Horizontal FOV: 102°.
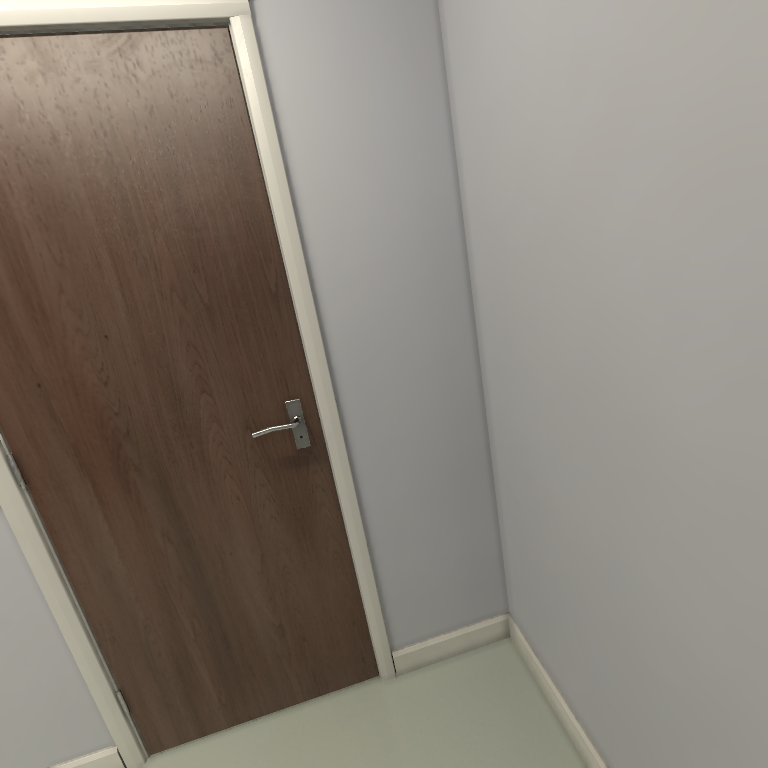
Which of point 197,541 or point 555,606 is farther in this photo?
point 197,541

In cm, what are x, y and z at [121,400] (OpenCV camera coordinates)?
(-70.2, 4.4, 81.9)

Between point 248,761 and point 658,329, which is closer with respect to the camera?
point 658,329

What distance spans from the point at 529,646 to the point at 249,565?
97.6 centimetres

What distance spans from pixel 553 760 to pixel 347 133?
5.876ft

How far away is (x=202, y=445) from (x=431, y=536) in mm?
788

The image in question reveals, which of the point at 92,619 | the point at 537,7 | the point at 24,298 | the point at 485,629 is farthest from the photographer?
the point at 485,629

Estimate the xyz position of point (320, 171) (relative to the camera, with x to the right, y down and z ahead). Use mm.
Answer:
(-167, -560, 808)

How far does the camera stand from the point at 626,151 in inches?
16.57

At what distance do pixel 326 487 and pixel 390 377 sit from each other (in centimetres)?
39.9

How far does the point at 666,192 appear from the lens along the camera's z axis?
385mm

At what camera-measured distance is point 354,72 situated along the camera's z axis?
783 millimetres

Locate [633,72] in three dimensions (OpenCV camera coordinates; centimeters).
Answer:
(32.0, -39.9, 39.3)

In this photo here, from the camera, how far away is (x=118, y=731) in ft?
3.155

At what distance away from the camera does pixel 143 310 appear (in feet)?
2.601

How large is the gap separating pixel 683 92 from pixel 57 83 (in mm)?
1177

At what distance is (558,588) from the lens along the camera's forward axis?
2.656 ft

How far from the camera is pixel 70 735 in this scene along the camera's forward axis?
0.951m

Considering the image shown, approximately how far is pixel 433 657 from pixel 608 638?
0.722m

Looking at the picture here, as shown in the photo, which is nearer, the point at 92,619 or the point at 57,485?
the point at 57,485

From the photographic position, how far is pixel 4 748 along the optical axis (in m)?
0.922

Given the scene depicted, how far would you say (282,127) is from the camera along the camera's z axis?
0.776 meters

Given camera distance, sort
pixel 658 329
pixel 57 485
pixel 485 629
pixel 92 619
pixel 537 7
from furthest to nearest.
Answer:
1. pixel 485 629
2. pixel 92 619
3. pixel 57 485
4. pixel 537 7
5. pixel 658 329
